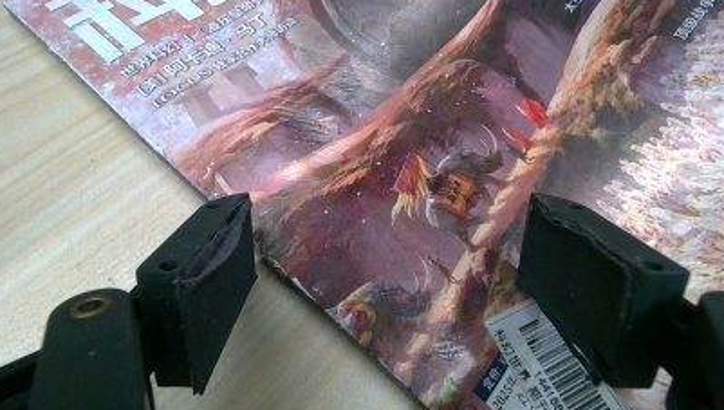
Input: Please report the distance between the lens and the magazine at column 407, row 154. Answer in mm. Number only.
Output: 122
Input: If I drew a straight line from the magazine at column 407, row 154 to the spot at column 705, row 380, how long would it be, in mm? Number only.
Output: 84
Input: depth from camera for the spot at column 712, row 64
Answer in mm. Number only.
Output: 131
